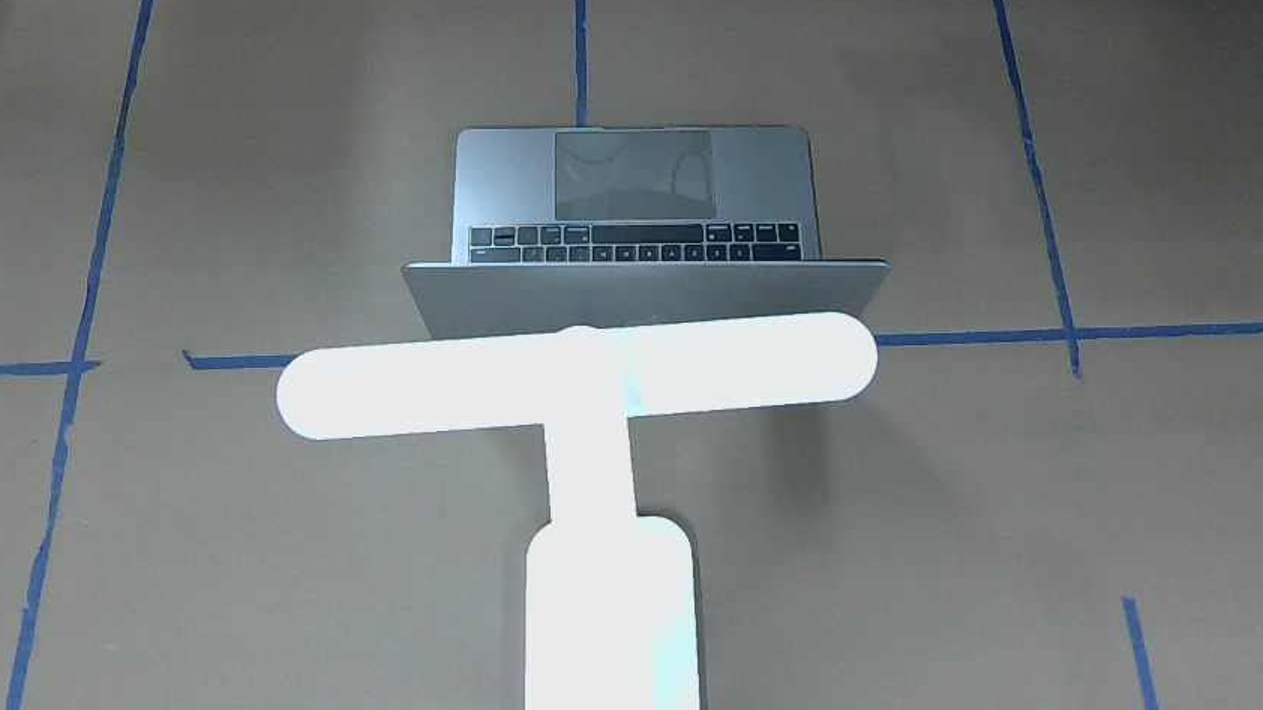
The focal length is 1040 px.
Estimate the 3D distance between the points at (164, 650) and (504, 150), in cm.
45.4
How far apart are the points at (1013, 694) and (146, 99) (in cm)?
85.5
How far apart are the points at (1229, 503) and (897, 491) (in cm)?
26.0
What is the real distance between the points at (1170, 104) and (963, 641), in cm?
52.6
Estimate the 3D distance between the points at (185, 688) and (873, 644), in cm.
48.9
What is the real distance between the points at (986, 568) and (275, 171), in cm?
65.9
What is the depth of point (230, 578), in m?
0.753
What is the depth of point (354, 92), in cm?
92.5
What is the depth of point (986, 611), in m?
0.766
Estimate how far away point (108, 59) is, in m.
0.924
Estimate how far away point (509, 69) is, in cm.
94.0
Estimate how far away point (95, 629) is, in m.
0.738
